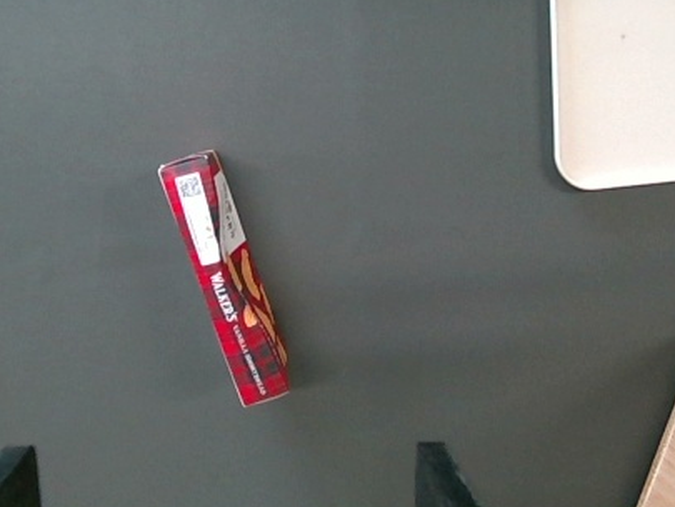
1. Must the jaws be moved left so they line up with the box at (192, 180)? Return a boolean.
True
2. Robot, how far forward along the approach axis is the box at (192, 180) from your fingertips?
Approx. 36.3 centimeters.
